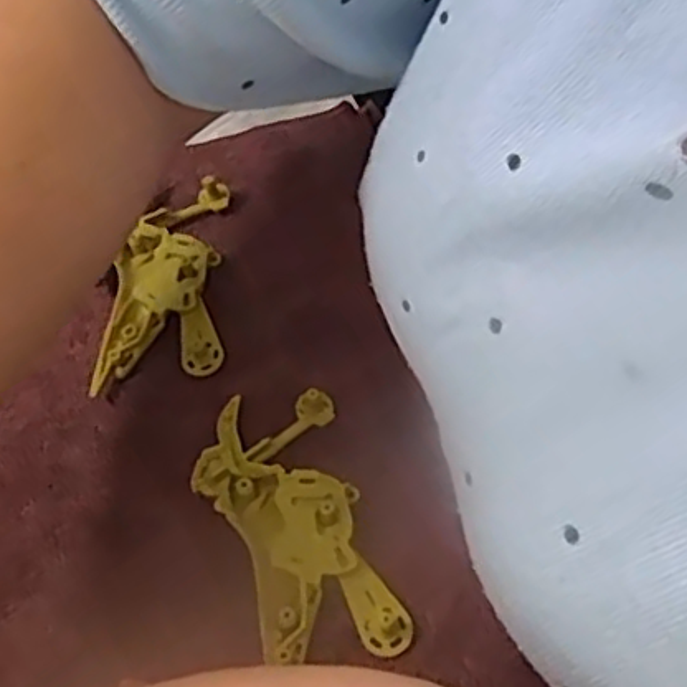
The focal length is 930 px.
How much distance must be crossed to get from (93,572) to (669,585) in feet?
0.651

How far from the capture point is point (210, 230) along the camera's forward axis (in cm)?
40.9

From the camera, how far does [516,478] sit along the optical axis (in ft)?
0.806

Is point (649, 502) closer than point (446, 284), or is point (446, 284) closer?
point (649, 502)

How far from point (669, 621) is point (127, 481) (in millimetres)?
202

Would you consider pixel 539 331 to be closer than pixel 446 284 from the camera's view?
Yes

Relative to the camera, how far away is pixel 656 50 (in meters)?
0.199

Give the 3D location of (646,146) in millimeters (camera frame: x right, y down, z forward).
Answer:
(67, -44, 201)

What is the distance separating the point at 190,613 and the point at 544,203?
0.601 feet

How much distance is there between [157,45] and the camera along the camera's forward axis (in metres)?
0.277

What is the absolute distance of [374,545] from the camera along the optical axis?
32.1 centimetres

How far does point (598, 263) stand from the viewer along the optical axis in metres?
0.217

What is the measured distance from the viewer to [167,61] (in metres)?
0.282

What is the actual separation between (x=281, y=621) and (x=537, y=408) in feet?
0.381

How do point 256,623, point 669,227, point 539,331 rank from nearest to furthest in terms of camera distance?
point 669,227 → point 539,331 → point 256,623

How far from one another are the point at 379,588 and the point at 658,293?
14.9cm

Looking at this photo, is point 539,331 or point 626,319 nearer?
point 626,319

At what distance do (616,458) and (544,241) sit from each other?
5.5cm

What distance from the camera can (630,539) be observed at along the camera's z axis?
0.213m

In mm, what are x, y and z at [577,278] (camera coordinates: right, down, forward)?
(56, -16, 223)

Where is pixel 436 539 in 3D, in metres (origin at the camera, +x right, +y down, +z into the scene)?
(0.032, 0.066, 0.322)

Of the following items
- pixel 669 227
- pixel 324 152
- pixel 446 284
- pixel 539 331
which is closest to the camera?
pixel 669 227

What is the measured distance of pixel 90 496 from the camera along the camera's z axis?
1.109 ft
